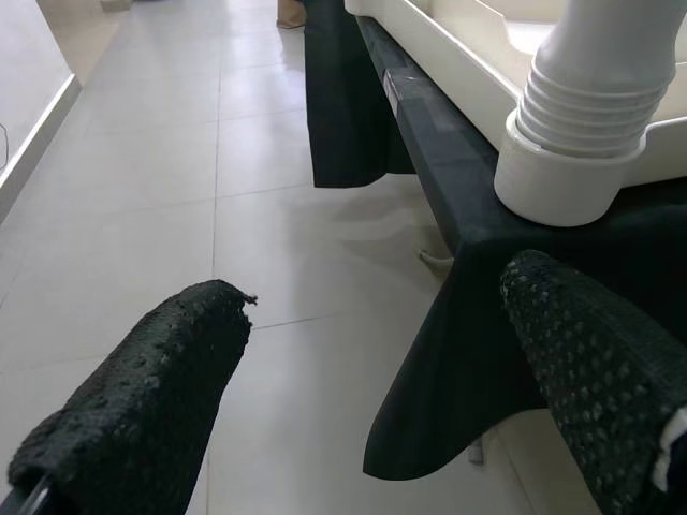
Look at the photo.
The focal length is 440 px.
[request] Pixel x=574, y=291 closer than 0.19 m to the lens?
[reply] Yes
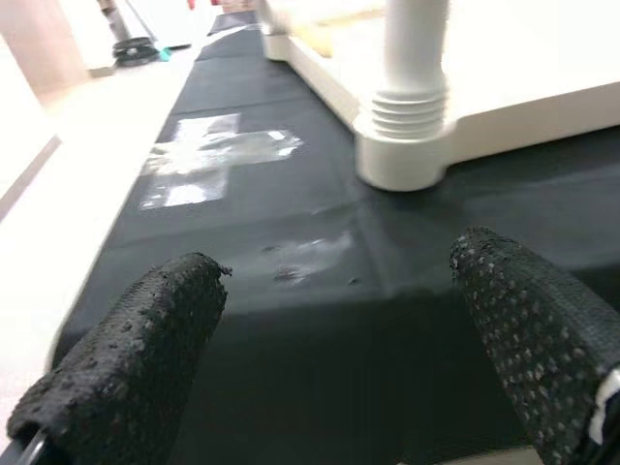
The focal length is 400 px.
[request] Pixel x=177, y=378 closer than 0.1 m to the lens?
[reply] Yes
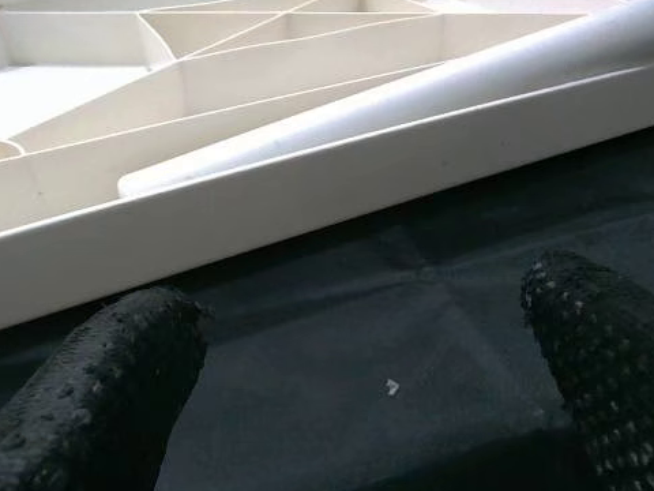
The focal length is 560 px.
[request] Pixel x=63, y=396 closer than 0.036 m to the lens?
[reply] No
